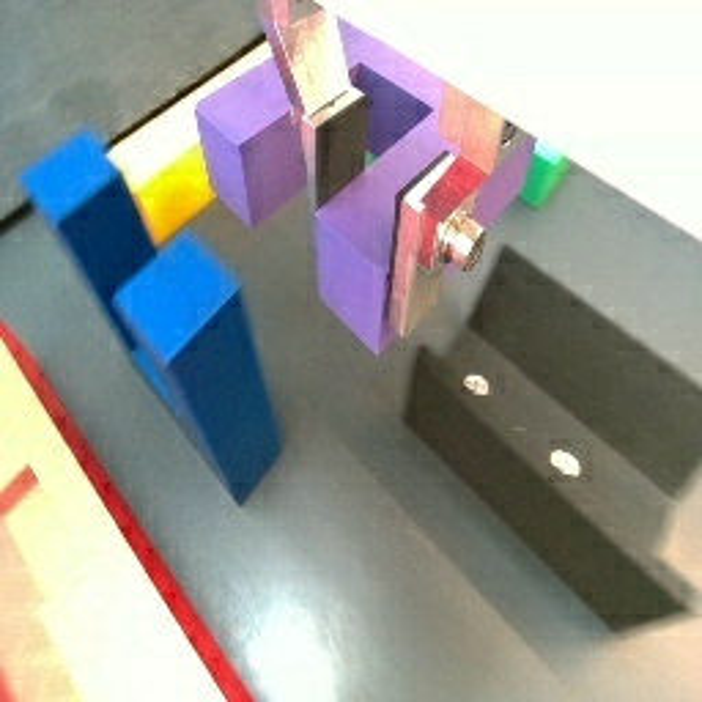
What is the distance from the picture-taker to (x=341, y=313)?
16.1cm

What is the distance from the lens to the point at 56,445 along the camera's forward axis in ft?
0.552

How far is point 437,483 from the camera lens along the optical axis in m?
0.215

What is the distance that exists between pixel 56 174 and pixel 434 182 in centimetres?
14.7

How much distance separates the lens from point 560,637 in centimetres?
18.6

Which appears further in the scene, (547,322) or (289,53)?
(547,322)

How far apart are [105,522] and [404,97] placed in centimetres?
17.4

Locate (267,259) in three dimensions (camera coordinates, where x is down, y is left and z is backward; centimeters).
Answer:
(-4.6, 4.9, -28.0)

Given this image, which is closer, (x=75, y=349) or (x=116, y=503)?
(x=116, y=503)

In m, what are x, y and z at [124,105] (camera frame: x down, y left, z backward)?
(-0.143, 0.167, -0.326)

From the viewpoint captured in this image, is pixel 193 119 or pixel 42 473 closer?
pixel 42 473

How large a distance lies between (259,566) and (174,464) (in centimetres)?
6.2

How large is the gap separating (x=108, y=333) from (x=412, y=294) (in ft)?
0.681

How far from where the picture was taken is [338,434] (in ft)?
0.747

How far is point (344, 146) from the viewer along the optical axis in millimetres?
144

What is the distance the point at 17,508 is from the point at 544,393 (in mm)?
245

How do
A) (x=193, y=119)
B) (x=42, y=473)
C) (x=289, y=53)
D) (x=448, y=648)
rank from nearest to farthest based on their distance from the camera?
(x=289, y=53)
(x=42, y=473)
(x=448, y=648)
(x=193, y=119)

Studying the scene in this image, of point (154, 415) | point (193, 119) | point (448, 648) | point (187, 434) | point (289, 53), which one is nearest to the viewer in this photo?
point (289, 53)

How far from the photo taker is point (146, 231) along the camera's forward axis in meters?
0.188

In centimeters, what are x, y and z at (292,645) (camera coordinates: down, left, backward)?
(9.6, 2.2, -18.6)

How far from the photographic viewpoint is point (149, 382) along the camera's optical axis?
0.718 ft

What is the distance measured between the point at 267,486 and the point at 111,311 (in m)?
0.096

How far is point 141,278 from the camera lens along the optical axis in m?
0.142
